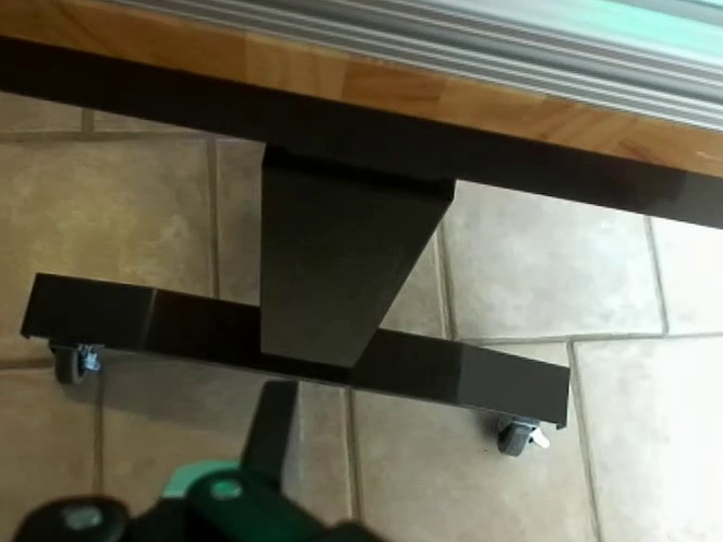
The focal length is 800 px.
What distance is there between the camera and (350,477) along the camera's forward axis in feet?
3.15

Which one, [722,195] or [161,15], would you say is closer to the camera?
[161,15]

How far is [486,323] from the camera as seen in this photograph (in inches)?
41.24

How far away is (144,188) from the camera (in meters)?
1.11

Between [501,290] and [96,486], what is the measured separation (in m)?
0.57

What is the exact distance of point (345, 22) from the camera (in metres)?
0.27

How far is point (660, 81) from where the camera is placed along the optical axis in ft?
0.89

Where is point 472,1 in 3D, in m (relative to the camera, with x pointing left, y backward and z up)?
(-0.035, -0.255, 0.084)

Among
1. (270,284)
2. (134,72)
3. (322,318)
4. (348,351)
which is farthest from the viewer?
(348,351)

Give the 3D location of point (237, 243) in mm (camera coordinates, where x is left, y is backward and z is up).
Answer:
(169, -1093, 36)

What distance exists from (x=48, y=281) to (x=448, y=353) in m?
0.46

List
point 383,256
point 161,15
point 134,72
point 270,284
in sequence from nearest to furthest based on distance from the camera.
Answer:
1. point 161,15
2. point 134,72
3. point 383,256
4. point 270,284

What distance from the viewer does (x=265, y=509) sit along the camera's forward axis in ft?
0.36

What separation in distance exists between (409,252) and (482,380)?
0.44 meters

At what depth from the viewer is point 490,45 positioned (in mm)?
267

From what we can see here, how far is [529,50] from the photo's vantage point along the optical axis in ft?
0.88

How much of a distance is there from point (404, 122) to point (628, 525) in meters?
0.83

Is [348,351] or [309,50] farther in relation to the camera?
[348,351]

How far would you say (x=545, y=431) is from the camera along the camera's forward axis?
100.1cm

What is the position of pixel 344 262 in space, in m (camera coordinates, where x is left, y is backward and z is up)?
(0.011, -0.518, 0.005)

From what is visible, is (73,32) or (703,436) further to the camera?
(703,436)

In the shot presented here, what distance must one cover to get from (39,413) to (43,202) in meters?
0.29

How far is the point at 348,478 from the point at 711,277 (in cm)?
58.0
